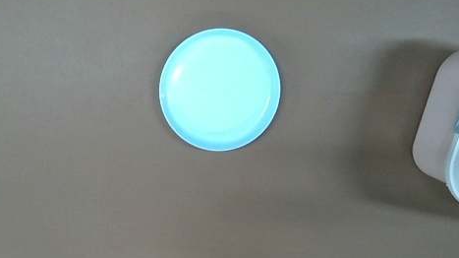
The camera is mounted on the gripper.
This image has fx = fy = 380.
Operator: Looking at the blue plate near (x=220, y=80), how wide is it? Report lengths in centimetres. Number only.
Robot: 18.5
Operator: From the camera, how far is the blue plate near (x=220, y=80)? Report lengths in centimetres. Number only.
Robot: 59.5
